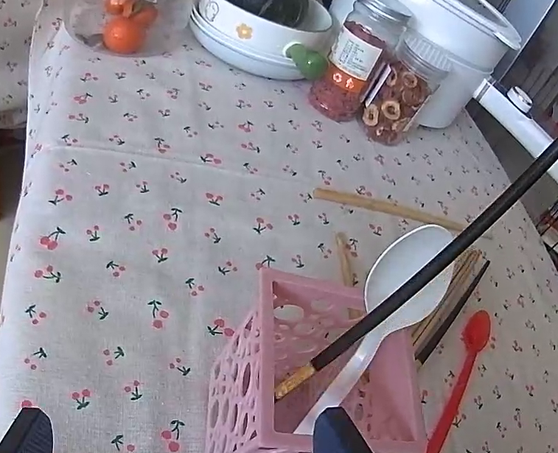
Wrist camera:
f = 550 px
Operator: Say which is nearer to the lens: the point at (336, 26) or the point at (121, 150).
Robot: The point at (121, 150)
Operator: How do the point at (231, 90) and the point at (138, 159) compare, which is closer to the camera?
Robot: The point at (138, 159)
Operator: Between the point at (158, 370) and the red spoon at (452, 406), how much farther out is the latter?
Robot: Roughly 6.8 centimetres
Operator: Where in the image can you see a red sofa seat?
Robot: I can't answer that: there isn't a red sofa seat in the photo.
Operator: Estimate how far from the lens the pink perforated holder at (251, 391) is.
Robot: Roughly 17.1 centimetres
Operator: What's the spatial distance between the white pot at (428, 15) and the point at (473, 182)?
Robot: Roughly 22.1 centimetres
